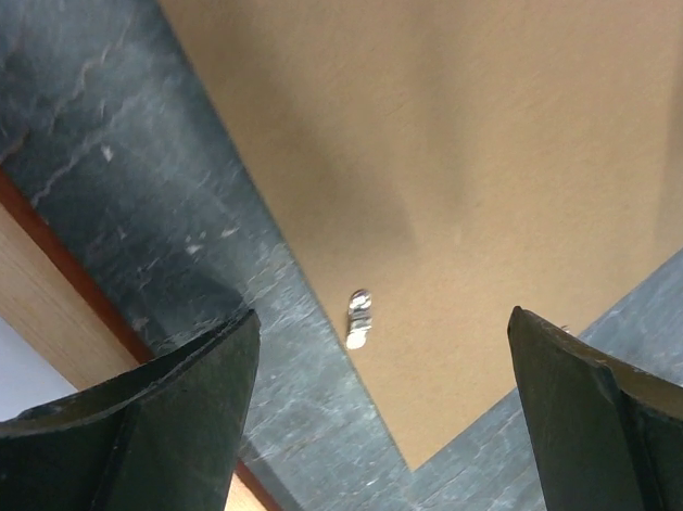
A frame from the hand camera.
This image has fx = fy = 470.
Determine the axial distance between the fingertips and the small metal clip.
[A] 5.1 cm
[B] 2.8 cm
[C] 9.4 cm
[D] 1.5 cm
[D]
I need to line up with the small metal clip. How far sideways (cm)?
left by 1.0 cm
